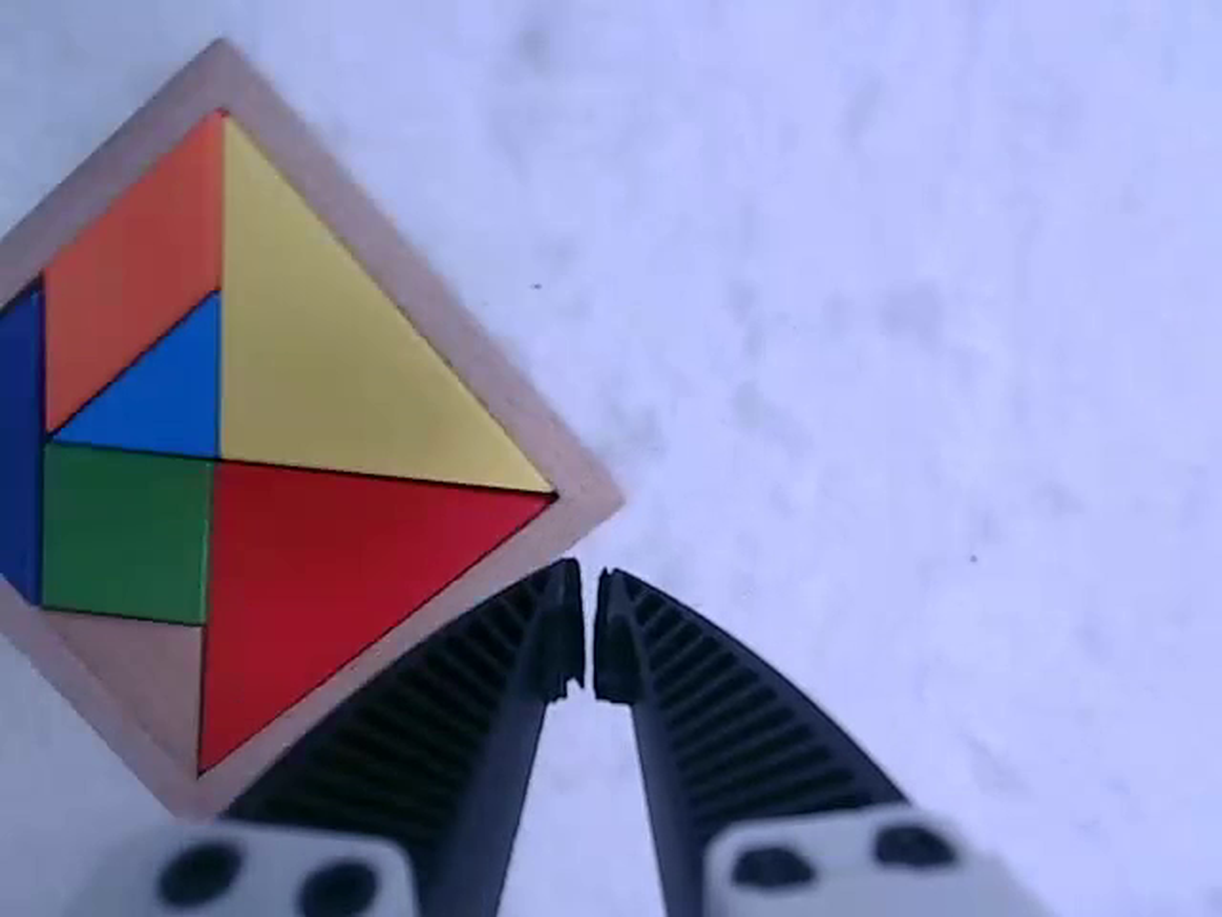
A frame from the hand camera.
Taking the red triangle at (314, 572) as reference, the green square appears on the left side in the photo.
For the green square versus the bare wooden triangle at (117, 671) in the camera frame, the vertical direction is up.
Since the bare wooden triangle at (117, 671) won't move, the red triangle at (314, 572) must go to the left in the image to meet it.
